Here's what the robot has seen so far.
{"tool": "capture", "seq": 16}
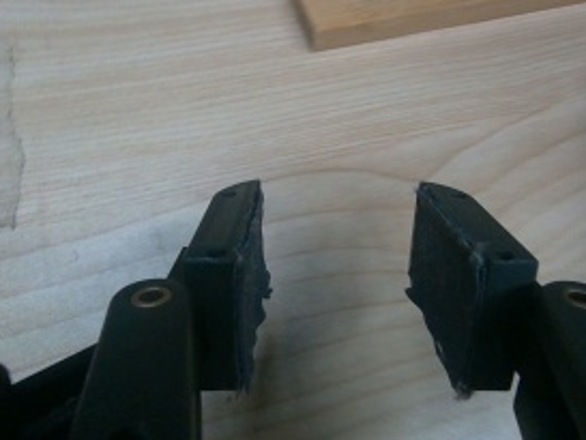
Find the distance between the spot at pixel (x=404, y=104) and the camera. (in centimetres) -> I'd estimate 16 cm.
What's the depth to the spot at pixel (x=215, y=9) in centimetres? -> Roughly 17 cm.
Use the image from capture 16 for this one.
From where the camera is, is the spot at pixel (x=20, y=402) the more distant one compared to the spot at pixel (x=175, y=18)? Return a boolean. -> False
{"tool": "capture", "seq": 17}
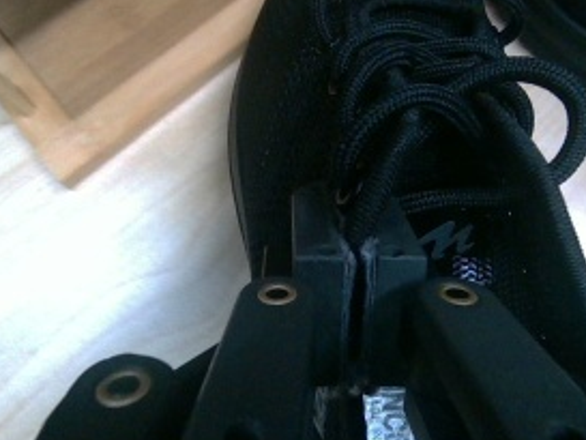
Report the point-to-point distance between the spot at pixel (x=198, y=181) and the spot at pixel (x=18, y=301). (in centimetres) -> Straight line: 9 cm.
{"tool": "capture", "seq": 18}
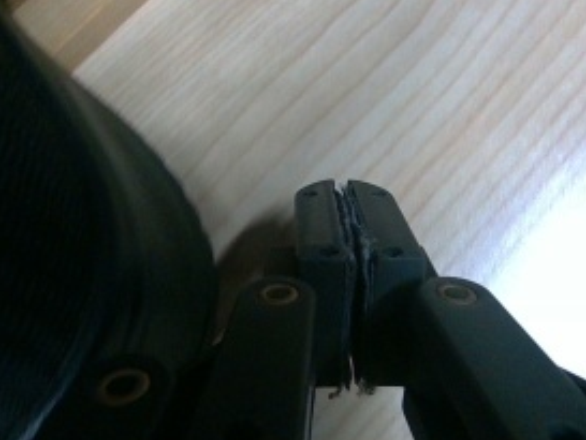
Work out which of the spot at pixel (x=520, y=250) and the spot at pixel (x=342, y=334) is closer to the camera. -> Looks like the spot at pixel (x=342, y=334).
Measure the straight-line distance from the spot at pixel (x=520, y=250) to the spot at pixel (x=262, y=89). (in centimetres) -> 8 cm
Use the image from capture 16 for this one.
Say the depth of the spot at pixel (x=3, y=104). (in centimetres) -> The spot at pixel (x=3, y=104) sits about 15 cm away.
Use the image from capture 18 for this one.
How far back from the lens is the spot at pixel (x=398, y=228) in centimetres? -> I'd say 8 cm.
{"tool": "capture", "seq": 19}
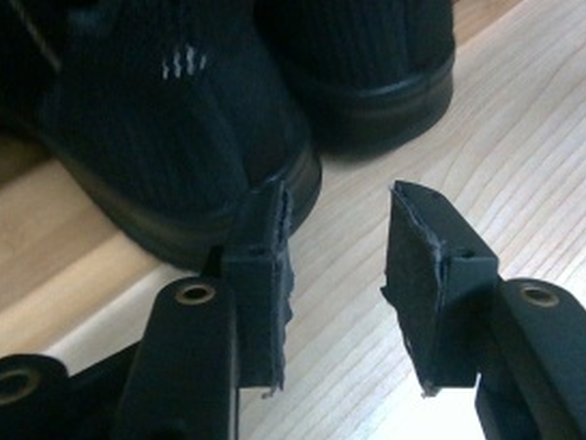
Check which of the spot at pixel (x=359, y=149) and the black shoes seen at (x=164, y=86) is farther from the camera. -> Looks like the spot at pixel (x=359, y=149).
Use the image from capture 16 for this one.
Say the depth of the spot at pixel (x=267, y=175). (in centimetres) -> That's 14 cm.
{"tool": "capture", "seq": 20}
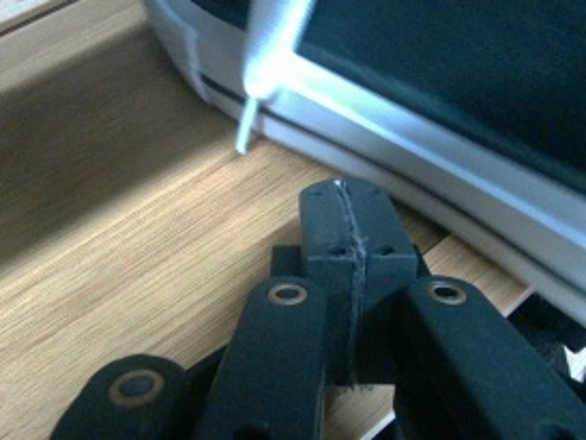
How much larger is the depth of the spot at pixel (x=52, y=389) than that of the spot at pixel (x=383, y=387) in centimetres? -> 2 cm more distance.
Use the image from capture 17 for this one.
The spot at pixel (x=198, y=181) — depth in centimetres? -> I'd estimate 20 cm.
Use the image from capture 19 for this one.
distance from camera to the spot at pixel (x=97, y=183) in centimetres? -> Maybe 16 cm.
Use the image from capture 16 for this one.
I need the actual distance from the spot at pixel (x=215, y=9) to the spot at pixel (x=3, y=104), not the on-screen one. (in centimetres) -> About 8 cm apart.
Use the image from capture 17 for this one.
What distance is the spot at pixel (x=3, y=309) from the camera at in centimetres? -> About 19 cm.
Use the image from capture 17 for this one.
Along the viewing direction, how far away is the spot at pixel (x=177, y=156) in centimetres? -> Approximately 21 cm.
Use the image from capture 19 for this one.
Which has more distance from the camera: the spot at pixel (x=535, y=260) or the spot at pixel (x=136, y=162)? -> It's the spot at pixel (x=535, y=260).
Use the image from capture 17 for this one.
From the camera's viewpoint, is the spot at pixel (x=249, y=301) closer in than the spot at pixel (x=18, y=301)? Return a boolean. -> True
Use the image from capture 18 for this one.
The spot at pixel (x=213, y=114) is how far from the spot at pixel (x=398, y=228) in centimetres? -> 7 cm
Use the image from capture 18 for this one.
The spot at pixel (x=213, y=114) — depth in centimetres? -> I'd estimate 13 cm.
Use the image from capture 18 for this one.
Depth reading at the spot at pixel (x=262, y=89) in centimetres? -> Estimated at 13 cm.
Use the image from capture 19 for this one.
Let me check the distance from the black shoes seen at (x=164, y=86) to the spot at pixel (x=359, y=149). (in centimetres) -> 10 cm or so.
